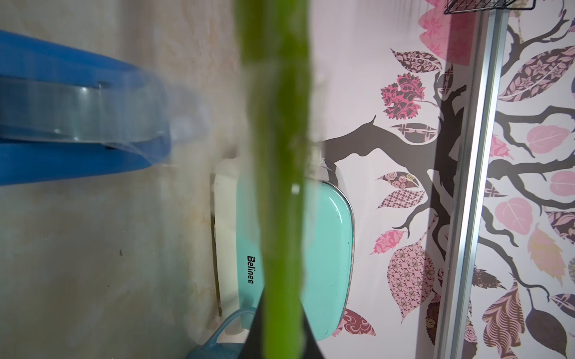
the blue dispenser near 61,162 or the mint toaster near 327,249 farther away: The mint toaster
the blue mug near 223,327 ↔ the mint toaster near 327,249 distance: 6.7 in
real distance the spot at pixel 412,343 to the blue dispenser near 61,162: 25.7 in
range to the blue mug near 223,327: 10.6 in
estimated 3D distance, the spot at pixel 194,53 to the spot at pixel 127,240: 7.5 in
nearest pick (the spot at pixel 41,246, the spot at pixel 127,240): The spot at pixel 41,246
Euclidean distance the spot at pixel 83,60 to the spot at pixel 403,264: 22.1 in
